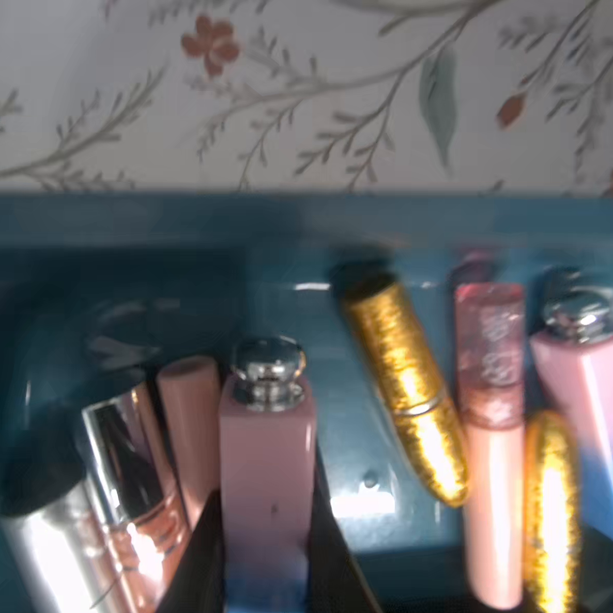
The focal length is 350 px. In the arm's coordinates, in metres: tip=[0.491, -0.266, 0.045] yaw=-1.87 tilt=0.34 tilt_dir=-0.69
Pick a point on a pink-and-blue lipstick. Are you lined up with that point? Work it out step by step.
Pink-and-blue lipstick: pixel (265, 446)
Spot straight below the gripper: (262, 507)
Error right in the picture ≈ -0.002 m
Error up in the picture ≈ 0.029 m
Picture right, in the arm's axes = (cos(yaw), sin(yaw)) = (cos(-1.87), sin(-1.87)) = (-0.295, -0.956)
Picture up, in the arm's axes = (-sin(yaw), cos(yaw)) = (0.956, -0.295)
Move = error right × picture right + error up × picture up = -0.002 × (-0.295, -0.956) + 0.029 × (0.956, -0.295) = (0.028, -0.007) m
Goal = tip + move = (0.491, -0.266) + (0.028, -0.007) = (0.519, -0.273) m
Length of the move = √(0.028² + (-0.007)²) = 0.029 m
Lined up (within 0.02 m)? 0.029 ≥ 0.02, so no
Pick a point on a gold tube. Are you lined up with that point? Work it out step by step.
Gold tube: pixel (405, 392)
Spot straight below the gripper: (262, 507)
Error right in the picture ≈ 0.040 m
Error up in the picture ≈ 0.028 m
Picture right, in the arm's axes = (cos(yaw), sin(yaw)) = (cos(-1.87), sin(-1.87)) = (-0.295, -0.956)
Picture up, in the arm's axes = (-sin(yaw), cos(yaw)) = (0.956, -0.295)
Move = error right × picture right + error up × picture up = 0.040 × (-0.295, -0.956) + 0.028 × (0.956, -0.295) = (0.015, -0.046) m
Goal = tip + move = (0.491, -0.266) + (0.015, -0.046) = (0.506, -0.312) m
Length of the move = √(0.015² + (-0.046)²) = 0.048 m
Lined up (within 0.02 m)? 0.048 ≥ 0.02, so no
